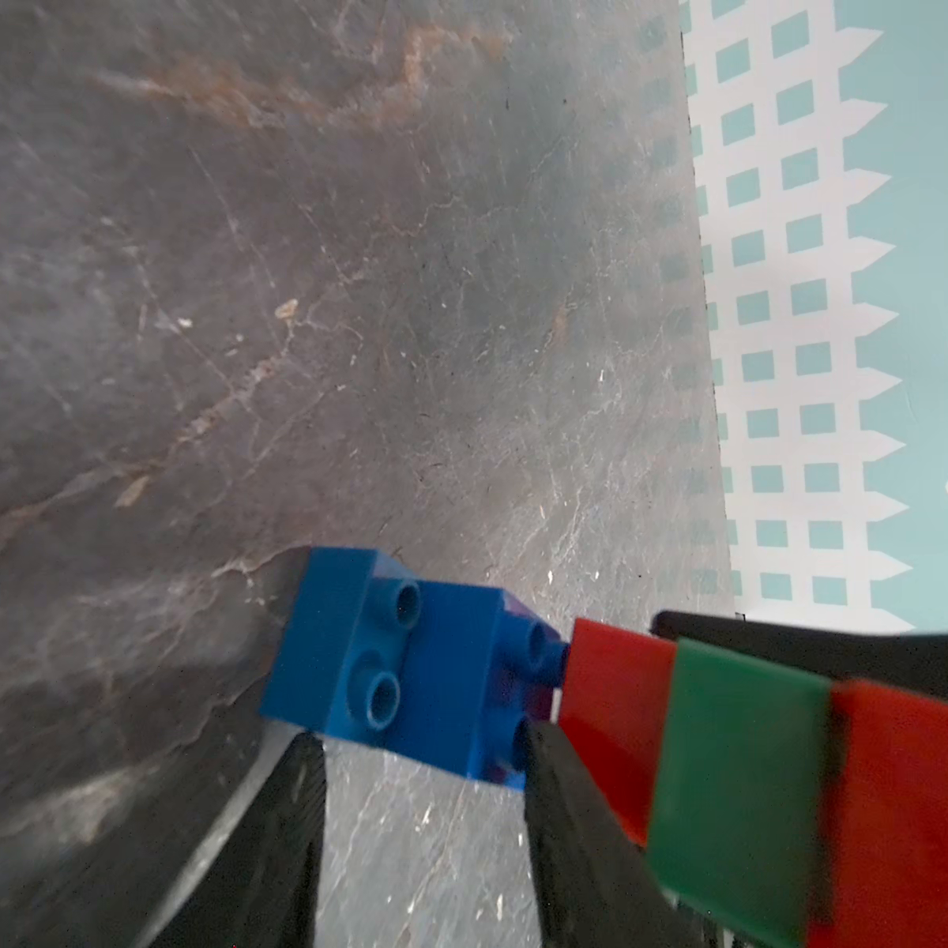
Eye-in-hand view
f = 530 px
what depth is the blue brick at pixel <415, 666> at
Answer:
10 cm
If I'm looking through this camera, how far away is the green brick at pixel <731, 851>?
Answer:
8 cm
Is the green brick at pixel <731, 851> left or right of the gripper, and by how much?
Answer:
5 cm to the right
